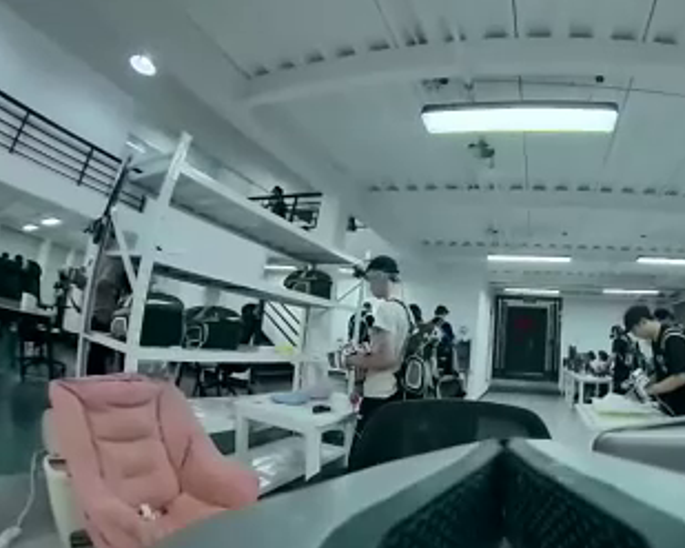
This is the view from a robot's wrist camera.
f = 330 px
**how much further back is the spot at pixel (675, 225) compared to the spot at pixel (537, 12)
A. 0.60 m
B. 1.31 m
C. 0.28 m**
B.

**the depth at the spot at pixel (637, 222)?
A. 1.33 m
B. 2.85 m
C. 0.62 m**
B.

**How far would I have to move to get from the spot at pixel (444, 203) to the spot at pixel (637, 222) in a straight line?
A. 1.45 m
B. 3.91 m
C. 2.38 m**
C.

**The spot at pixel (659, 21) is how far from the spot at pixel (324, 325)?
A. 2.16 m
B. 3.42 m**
B.

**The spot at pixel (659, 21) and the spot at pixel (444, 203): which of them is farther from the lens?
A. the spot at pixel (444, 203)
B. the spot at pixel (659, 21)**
A.

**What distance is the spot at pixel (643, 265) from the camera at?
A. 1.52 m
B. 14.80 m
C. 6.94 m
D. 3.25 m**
D.

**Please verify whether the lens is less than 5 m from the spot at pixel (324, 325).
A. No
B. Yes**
B.

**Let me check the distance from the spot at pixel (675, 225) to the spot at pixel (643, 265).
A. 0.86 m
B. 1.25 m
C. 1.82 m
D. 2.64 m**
A.

